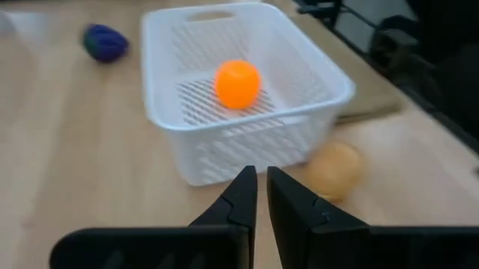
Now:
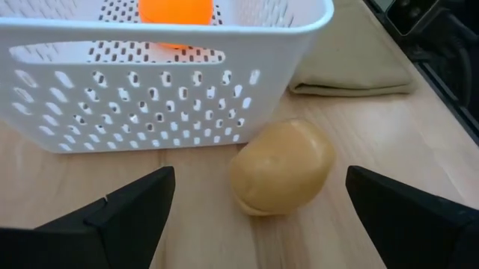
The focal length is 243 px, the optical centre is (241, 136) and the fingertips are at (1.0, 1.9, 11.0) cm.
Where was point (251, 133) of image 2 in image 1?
[309, 156]
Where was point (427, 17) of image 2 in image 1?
[398, 57]
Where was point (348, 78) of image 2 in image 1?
[356, 107]
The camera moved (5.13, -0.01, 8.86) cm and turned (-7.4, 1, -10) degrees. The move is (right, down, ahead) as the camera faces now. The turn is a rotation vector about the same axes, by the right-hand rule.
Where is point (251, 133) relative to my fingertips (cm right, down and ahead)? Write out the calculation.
In image 1: (309, 156)
Lens distortion: small
Corrected for the turn = (309, 156) rotated by (7.4, -1, 10) degrees = (302, 136)
Disparity in x = 302 - 251 = 51 px
Pixels from centre = 302 - 241 = 61 px
Depth = (focal length * move right - pixels from centre * move ahead) / disparity = (243 * 5.13 - 61 * 8.86) / 51 = (1246.59 - 540.46) / 51 = 706.13 / 51 = 13.8 cm
Right of the camera = (x - centre x) * depth / focal length = (251 - 241) * 13.8 / 243 = 0.6 cm
Down from the camera = (y - centre y) * depth / focal length = (133 - 136) * 13.8 / 243 = -0.2 cm
Offset = (right, down, depth) - fingertips = (0.6, -0.2, 13.8) - (1.0, 1.9, 11.0) = (-0.4, -2.1, 2.8) cm
Between the fingers? no
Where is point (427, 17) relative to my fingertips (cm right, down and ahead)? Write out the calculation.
In image 1: (398, 57)
Lens distortion: small
Corrected for the turn = (398, 57) rotated by (7.4, -1, 10) degrees = (413, 52)
Disparity in y = 52 - 17 = 35 px
Pixels from centre = 52 - 136 = -84 px
Depth = (focal length * move down - pixels from centre * move ahead) / disparity = (243 * (-0.01) - (-84) * 8.86) / 35 = (-2.43 - (-744.24)) / 35 = 741.81 / 35 = 21.2 cm
Right of the camera ≈ 16.5 cm
Down from the camera ≈ -10.6 cm
Offset = (right, down, depth) - fingertips = (16.5, -10.6, 21.2) - (1.0, 1.9, 11.0) = (15.5, -12.5, 10.2) cm
Between the fingers? no
